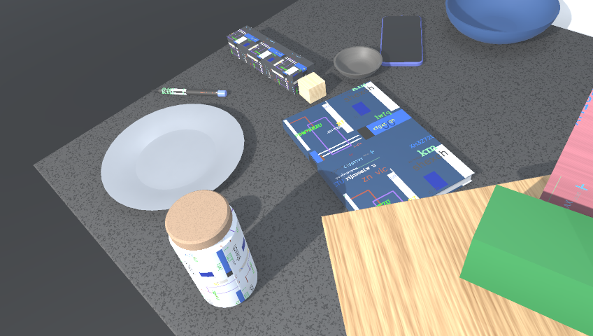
**What is the distance between the plate seen at column 172, row 155 and point column 563, row 299, measured point to point, in cm? No need to be exact. Format: JSON**
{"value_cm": 55}

**Report the depth difference of the bowl seen at column 502, row 19 with respect to the plate seen at column 172, row 155. In cm, please. No need to be exact. Format: JSON**
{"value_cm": 13}

**Point column 371, row 16 vs the box seen at column 270, row 57, which is nearer the lens? Format: JSON**
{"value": "box seen at column 270, row 57"}

**What distance is point column 145, row 71 from the camera at, in cm? No need to be exact. Format: JSON**
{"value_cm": 248}

**Range to the pen seen at column 191, row 92, in cm? No need to be exact. Format: JSON**
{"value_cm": 75}

